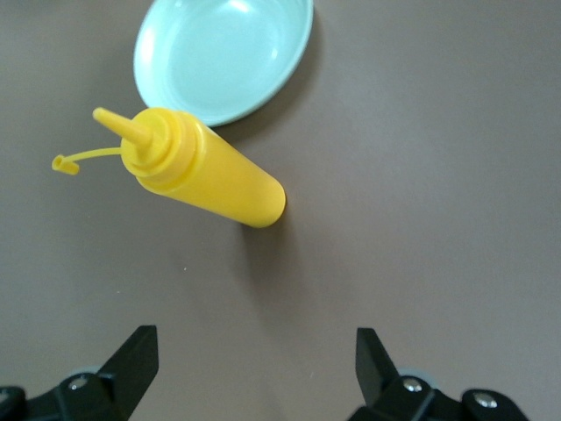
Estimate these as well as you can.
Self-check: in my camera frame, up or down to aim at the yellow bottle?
Up, in its own frame.

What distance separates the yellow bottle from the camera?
About 16.6 cm.

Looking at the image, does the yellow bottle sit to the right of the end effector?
nope

